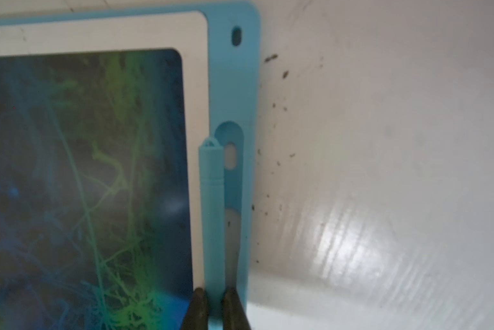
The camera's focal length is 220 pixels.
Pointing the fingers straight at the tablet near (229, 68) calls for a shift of 0.4 centimetres to the right and 8.6 centimetres up.
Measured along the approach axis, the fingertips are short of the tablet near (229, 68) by 1.6 centimetres.
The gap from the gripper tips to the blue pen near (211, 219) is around 3.8 centimetres.
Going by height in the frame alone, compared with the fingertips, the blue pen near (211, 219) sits higher.
